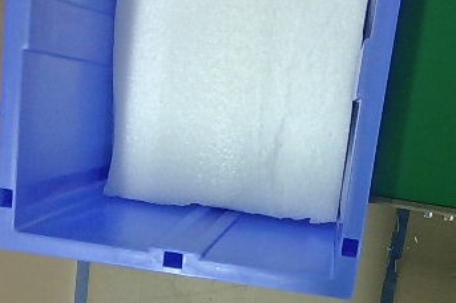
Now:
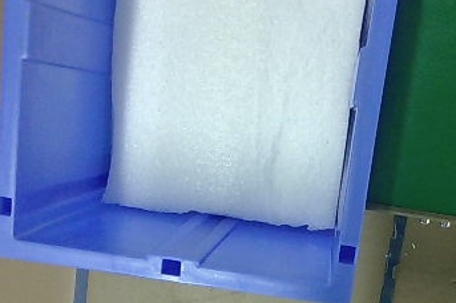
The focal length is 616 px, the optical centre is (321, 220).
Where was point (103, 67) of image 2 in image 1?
[104, 58]
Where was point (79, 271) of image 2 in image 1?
[79, 263]
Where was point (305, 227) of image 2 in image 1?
[307, 220]
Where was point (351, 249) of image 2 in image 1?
[354, 242]
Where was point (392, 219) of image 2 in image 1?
[395, 213]
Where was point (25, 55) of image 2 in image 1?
[27, 45]
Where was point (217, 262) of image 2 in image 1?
[219, 255]
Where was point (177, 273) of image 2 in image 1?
[179, 265]
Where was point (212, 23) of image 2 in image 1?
[214, 14]
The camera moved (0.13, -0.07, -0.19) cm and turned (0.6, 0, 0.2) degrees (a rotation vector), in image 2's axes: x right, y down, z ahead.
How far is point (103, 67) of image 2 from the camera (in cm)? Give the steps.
Match in image 1: (104, 58)
Lens distortion: small
With the camera's turn undone = (104, 58) rotated by (-0.6, 0, -0.2) degrees = (104, 66)
Shift in x = 104 - 103 = 1 px, too small to triangulate
Depth by eye ≈ 41.7 cm
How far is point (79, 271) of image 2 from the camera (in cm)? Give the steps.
Match in image 1: (79, 263)
Lens distortion: small
With the camera's turn undone = (79, 263) rotated by (-0.6, 0, -0.2) degrees = (79, 270)
Shift in y = 270 - 271 = -1 px, too small to triangulate
Depth by eye ≈ 48.6 cm
